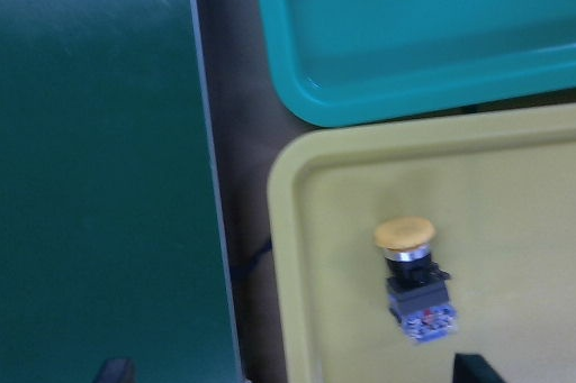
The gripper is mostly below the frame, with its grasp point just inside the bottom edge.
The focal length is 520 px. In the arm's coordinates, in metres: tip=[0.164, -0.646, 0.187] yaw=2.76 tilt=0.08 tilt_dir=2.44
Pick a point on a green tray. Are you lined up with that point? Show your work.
Green tray: pixel (486, 10)
Where the gripper would land: (250, 233)
Offset right in the picture ≈ 0.151 m
Offset up in the picture ≈ 0.144 m
Picture right, in the arm's axes = (cos(yaw), sin(yaw)) = (cos(2.76), sin(2.76)) = (-0.928, 0.372)
Picture up, in the arm's axes = (-sin(yaw), cos(yaw)) = (-0.372, -0.928)
Move = offset right × picture right + offset up × picture up = 0.151 × (-0.928, 0.372) + 0.144 × (-0.372, -0.928) = (-0.194, -0.077) m
Goal = tip + move = (0.164, -0.646) + (-0.194, -0.077) = (-0.030, -0.723) m
Distance to move = √((-0.194)² + (-0.077)²) = 0.209 m
Lined up (within 0.02 m)? 0.209 ≥ 0.02, so no
